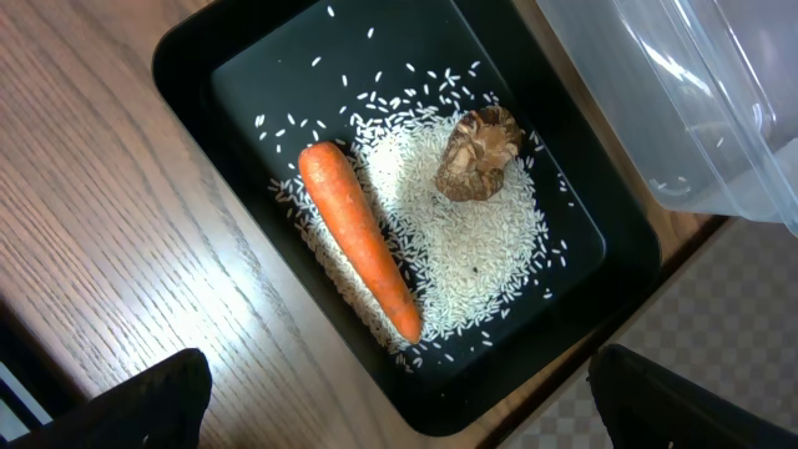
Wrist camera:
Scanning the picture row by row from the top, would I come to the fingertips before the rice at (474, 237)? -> no
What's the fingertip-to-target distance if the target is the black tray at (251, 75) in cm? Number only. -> 21.7
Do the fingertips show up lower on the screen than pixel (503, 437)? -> no
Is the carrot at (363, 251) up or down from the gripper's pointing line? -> down
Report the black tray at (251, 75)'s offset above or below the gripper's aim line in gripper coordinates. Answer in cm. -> up by 4.6
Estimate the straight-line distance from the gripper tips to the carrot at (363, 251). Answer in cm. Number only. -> 14.5
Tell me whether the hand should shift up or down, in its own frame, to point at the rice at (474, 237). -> down
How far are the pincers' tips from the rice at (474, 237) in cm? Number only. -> 18.0
